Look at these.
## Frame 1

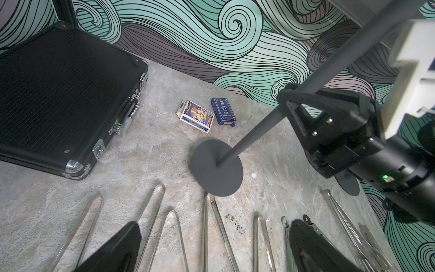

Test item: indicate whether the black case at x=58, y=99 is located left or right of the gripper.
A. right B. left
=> B.
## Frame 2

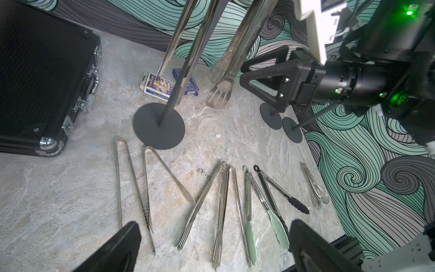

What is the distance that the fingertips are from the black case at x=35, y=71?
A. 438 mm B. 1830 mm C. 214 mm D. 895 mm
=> A.
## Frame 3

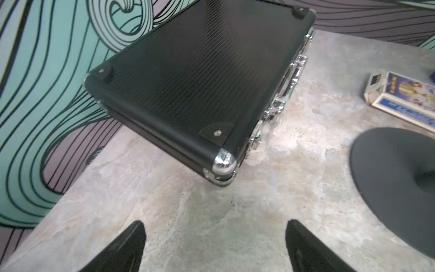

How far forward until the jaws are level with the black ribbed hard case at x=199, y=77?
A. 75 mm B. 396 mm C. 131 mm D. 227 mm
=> C.
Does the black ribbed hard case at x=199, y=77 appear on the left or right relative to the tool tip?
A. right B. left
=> B.
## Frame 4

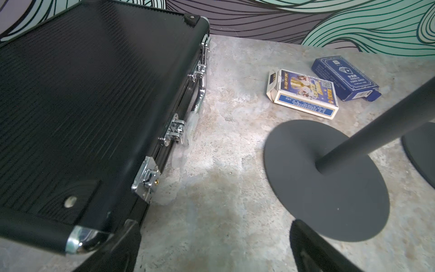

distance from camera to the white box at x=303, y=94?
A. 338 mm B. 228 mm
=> B.
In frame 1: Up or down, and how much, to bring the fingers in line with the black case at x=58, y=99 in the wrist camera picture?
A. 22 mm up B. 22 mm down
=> A.
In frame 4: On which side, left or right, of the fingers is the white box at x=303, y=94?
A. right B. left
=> A.
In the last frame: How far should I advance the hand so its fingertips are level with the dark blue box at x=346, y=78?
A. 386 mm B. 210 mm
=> B.
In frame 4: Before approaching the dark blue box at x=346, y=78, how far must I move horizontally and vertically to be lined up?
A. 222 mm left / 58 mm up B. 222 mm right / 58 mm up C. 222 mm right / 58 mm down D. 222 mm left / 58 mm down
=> B.
